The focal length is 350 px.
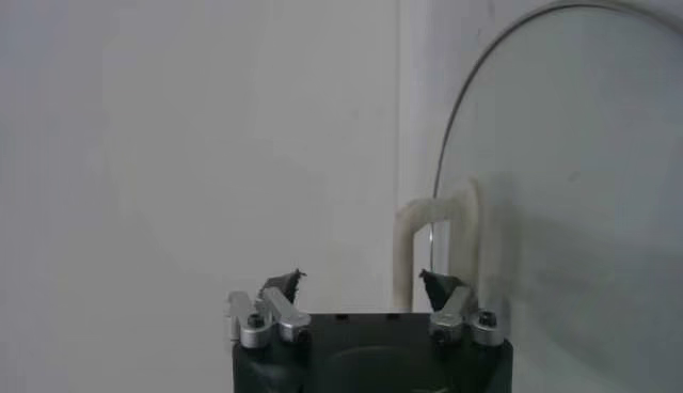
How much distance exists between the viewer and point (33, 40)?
1.574 ft

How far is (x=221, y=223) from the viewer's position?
1.683 feet

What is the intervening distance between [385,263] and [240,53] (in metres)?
0.376

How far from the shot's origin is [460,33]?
0.285 metres

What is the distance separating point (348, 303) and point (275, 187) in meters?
0.208

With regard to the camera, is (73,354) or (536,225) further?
(73,354)

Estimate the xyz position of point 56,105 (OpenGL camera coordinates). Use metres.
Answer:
(-0.401, 0.129, -0.484)

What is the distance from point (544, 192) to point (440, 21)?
0.742 feet

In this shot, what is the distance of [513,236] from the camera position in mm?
209

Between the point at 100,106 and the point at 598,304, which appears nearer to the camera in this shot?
the point at 598,304

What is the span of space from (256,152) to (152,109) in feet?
0.520

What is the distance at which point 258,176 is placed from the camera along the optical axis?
51.7cm

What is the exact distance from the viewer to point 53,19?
48.1 cm

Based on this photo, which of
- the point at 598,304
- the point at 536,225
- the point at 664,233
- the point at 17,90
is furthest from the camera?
the point at 17,90

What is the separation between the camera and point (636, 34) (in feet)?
0.416

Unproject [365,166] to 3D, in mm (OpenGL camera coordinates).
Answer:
(33, 48, -528)

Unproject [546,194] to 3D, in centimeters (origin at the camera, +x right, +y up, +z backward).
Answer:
(10.4, 0.2, -17.8)

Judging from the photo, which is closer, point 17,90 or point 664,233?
point 664,233

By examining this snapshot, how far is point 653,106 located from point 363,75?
1.426 ft

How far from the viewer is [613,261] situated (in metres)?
0.137

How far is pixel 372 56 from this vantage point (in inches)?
20.54

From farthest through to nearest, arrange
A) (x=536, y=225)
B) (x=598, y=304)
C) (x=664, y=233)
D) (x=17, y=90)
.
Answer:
1. (x=17, y=90)
2. (x=536, y=225)
3. (x=598, y=304)
4. (x=664, y=233)

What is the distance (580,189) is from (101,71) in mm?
584
